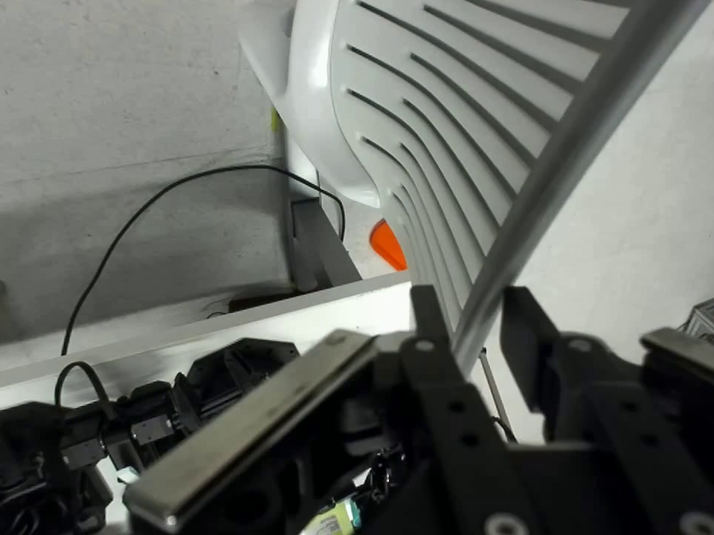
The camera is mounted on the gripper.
Question: For this image, is the surface at 677,480 less than 0.1 metres away from the camera?
Answer: Yes.

Question: Which one is more distant from the lens: the surface at 105,291 or the surface at 667,266?
Answer: That's the surface at 667,266.

Question: nearer the camera? the surface at 587,461 or the surface at 56,120
Answer: Going with the surface at 587,461.

Question: Where along the depth axis is the surface at 294,319, counting from the camera (m)?
Answer: The camera is 0.651 metres from the surface at 294,319.

Question: What depth does the camera see the surface at 235,42 at (m)?
Answer: 1.032 metres from the camera.

